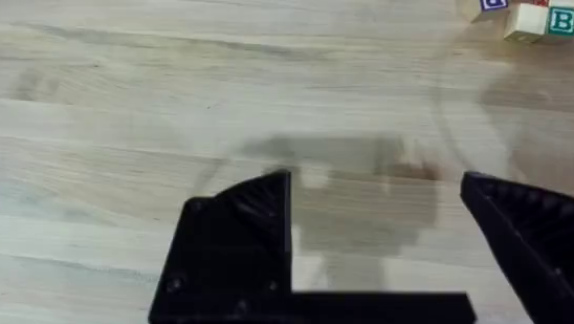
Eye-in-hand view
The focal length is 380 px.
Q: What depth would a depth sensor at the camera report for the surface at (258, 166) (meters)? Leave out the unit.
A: 0.435
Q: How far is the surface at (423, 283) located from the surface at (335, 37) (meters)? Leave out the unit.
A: 0.294
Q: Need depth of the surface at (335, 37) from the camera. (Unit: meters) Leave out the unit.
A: 0.436
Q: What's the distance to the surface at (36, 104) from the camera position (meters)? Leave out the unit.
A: 0.451
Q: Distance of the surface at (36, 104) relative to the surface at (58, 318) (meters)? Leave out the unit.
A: 0.248
